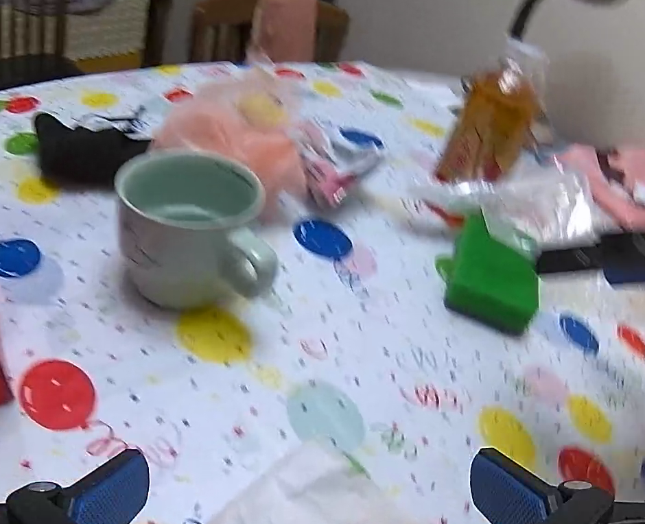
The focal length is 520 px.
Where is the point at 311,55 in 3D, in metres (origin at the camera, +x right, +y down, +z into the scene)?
(-0.026, -0.516, 1.207)

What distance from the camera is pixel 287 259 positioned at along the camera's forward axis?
375mm

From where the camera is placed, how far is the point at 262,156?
13.97 inches

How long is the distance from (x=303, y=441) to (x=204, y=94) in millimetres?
270

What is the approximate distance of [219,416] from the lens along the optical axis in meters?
0.259

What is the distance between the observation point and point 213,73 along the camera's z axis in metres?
0.646

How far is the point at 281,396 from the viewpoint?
0.279m

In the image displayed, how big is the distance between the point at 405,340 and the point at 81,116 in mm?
400

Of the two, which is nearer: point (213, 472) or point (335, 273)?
point (213, 472)

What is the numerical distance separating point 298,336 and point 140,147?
243 mm

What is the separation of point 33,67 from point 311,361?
155.5cm

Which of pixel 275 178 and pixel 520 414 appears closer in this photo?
pixel 520 414

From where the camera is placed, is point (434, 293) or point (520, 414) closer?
point (520, 414)

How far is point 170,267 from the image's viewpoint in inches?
11.03

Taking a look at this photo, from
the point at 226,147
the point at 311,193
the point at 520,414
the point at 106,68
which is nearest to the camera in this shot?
the point at 520,414

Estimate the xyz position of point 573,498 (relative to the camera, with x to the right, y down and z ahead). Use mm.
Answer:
(47, 42, 79)

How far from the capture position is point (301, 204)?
0.436 m

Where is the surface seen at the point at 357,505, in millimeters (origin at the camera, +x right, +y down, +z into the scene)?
(17, 115, 226)

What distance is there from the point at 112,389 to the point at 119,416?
0.018m

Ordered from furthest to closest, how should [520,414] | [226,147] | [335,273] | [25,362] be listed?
[335,273]
[226,147]
[520,414]
[25,362]

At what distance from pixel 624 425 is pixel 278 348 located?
10.27 inches

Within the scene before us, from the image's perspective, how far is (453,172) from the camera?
45.2 centimetres

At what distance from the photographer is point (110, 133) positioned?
0.389 m
